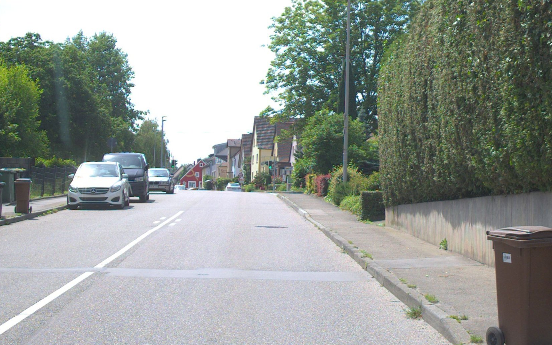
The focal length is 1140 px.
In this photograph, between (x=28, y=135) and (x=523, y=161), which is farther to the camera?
(x=28, y=135)

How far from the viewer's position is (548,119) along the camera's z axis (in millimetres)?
11352

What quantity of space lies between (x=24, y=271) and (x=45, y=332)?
565cm

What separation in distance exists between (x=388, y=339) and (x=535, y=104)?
3186 millimetres

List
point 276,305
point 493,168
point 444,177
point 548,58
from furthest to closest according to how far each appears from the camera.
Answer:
point 444,177 > point 493,168 > point 276,305 > point 548,58

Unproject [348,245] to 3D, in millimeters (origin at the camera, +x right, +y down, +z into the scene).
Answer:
(1355, 1352, 21279)

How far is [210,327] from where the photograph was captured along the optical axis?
10.5 meters

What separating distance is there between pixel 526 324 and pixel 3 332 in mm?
4492

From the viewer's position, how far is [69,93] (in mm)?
72720

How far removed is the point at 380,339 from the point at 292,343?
0.85m

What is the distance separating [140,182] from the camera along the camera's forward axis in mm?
43898

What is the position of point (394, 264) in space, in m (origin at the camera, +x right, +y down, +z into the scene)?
(1.67, 1.29, 16.11)

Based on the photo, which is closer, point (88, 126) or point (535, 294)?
point (535, 294)

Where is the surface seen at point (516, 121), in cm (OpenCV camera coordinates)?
(265, -56, 1259)

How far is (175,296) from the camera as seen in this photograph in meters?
12.9

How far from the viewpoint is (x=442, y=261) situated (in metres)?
16.3

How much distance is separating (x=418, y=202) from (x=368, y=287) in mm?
8778

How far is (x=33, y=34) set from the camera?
75775mm

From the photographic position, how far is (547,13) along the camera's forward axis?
10.9 metres

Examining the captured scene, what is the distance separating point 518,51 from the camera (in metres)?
11.9

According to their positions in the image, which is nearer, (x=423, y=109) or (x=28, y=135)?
(x=423, y=109)

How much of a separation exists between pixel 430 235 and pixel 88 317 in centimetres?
1096

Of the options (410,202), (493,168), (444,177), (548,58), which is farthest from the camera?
(410,202)
